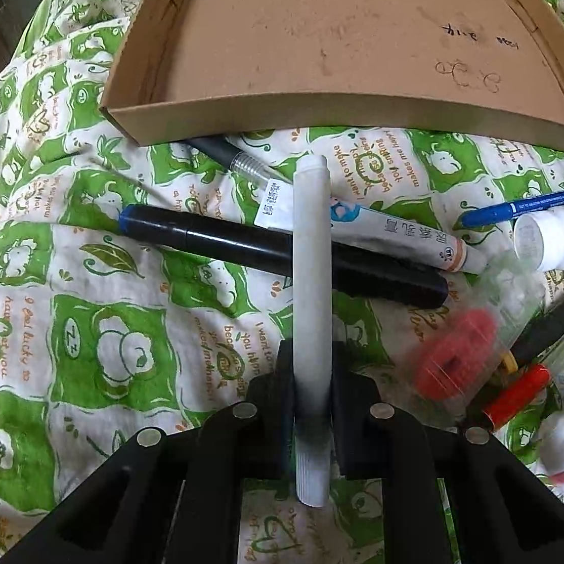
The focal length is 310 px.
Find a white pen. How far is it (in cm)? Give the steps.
Pixel: (311, 274)
Opposite edges: (292, 331), (332, 331)
Size in the image = 332 - 292 = 40 px
Physical size ≈ 1.2 cm
Depth = focal length × physical size / size in the image = 310 × 1.2 / 40 = 9.3 cm
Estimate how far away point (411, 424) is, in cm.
6.7
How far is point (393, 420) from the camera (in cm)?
6.9
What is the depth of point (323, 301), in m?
0.093
